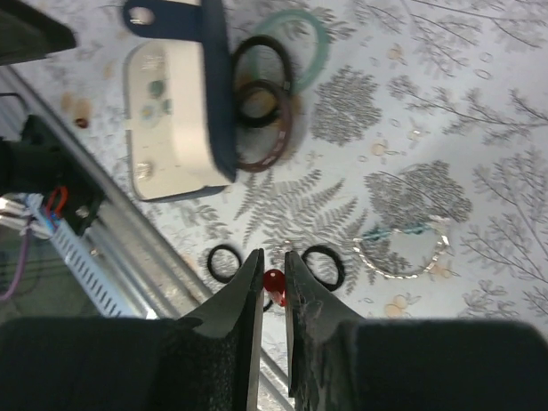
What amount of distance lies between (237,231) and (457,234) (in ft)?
0.600

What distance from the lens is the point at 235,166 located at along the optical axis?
279mm

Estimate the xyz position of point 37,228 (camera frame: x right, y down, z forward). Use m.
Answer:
(-0.335, 0.032, 0.491)

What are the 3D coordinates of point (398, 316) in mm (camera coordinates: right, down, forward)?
(92, 82, 254)

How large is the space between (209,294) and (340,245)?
144mm

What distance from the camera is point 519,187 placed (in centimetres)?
22.0

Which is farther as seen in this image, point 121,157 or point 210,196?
point 121,157

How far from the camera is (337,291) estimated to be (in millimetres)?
276

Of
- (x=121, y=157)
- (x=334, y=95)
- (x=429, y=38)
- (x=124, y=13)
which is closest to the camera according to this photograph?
(x=124, y=13)

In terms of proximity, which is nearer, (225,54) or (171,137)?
(225,54)

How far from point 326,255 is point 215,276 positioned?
0.377 feet

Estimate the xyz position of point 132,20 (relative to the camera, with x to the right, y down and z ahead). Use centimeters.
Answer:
(-7.5, -9.8, 18.6)

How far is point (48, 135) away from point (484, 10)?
509 mm

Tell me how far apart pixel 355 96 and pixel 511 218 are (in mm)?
140

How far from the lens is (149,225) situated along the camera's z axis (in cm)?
38.4

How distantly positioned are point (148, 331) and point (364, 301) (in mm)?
254

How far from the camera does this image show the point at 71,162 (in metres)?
0.440

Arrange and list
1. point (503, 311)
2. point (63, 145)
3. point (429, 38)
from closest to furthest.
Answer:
point (503, 311) < point (429, 38) < point (63, 145)

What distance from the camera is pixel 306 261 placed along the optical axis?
290mm

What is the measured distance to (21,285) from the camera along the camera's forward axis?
0.505 meters

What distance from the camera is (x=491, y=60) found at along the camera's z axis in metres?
0.230

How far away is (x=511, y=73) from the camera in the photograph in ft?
0.734

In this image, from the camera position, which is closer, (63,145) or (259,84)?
(259,84)
